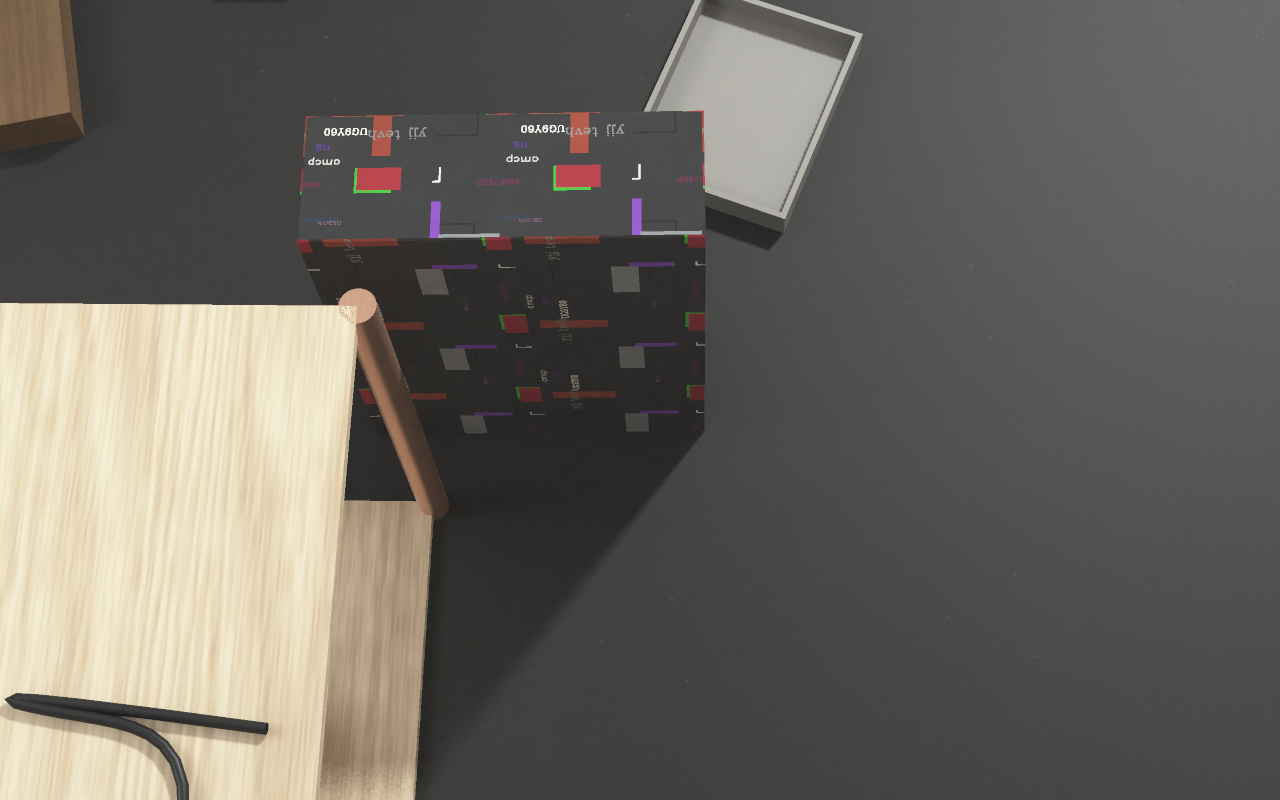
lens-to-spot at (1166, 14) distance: 1068mm
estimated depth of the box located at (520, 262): 803mm
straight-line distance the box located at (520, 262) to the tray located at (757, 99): 293mm
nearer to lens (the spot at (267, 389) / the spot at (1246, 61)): the spot at (267, 389)
